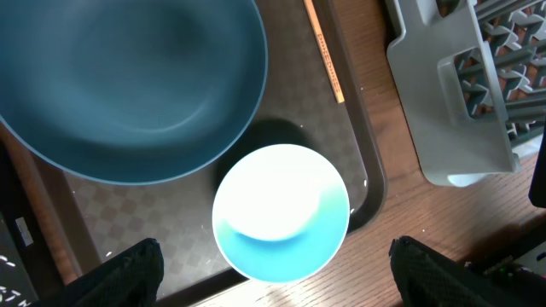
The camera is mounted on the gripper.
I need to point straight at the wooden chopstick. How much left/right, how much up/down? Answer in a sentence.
The horizontal and vertical correction to target the wooden chopstick is 6.6 cm right and 0.2 cm up.

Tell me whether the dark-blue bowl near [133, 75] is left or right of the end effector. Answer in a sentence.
Horizontally, the dark-blue bowl near [133, 75] is offset from the gripper to the left.

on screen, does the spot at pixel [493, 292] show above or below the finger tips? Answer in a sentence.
In the frame, the spot at pixel [493, 292] is below the finger tips.

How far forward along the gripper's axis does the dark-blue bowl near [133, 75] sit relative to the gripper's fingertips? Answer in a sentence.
The remaining forward travel before the fingers are even with the dark-blue bowl near [133, 75] is 18.1 cm.

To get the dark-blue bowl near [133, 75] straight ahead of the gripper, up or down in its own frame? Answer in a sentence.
In the gripper frame, the vertical direction toward the dark-blue bowl near [133, 75] is up.

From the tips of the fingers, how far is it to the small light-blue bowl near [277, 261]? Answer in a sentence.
The gap from the gripper tips to the small light-blue bowl near [277, 261] is around 17.7 cm.

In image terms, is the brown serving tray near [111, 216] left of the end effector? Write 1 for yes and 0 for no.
1

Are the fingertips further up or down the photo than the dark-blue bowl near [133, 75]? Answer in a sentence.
In the photo, the fingertips appear further down.

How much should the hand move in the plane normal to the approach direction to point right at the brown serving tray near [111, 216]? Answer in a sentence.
The sideways and vertical offset from the gripper's axis to the brown serving tray near [111, 216] is 14.6 cm left and 8.6 cm down.

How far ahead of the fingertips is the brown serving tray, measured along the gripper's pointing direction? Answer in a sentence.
The forward offset of the brown serving tray from the gripper's fingertips along the gripper's pointing direction is 12.5 cm.

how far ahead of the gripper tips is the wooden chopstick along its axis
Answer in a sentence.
The wooden chopstick lies ahead of the gripper tips, along the gripper axis, by 21.7 cm.

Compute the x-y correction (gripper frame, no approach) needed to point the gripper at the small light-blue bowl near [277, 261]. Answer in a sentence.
The sideways and vertical offset from the gripper's axis to the small light-blue bowl near [277, 261] is 0.3 cm right and 13.2 cm down.

